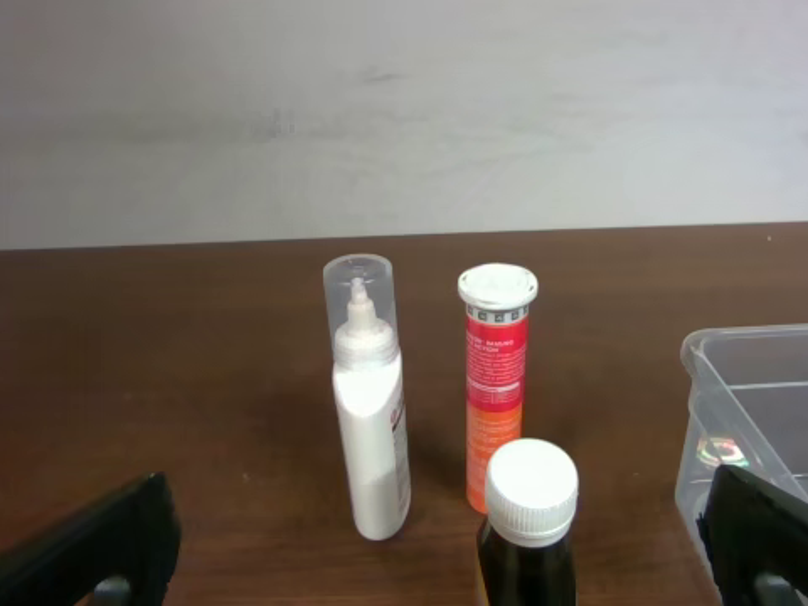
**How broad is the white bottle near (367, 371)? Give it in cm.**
2.8

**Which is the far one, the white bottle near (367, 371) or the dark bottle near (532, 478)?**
white bottle

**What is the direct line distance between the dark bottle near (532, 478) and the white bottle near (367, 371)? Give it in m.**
0.096

